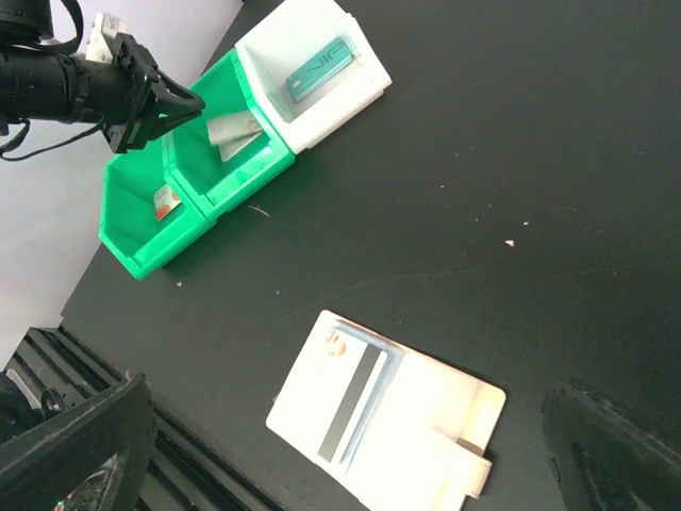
1. in the picture how much farther away the point at column 480, row 29 is than the point at column 470, row 468
by 16.4 cm
2. Which of the point at column 351, row 187 or the point at column 341, row 305 is the shorter distance from the camera?
The point at column 341, row 305 is closer.
3. How do the point at column 228, row 353 and the point at column 607, row 269 compare, which is closer to the camera?
The point at column 607, row 269 is closer to the camera.
4. So how far is the point at column 351, row 187 from the point at column 341, row 305?
Roughly 12.0 cm in a straight line.
